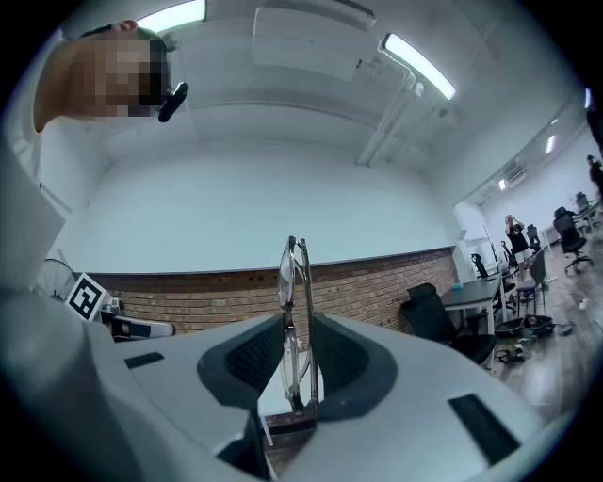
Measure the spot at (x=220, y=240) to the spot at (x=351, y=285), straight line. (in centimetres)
About 117.0 cm.
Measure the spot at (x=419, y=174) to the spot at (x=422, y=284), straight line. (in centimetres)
About 250.9 cm.
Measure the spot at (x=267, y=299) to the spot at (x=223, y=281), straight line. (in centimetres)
About 37.5 cm.
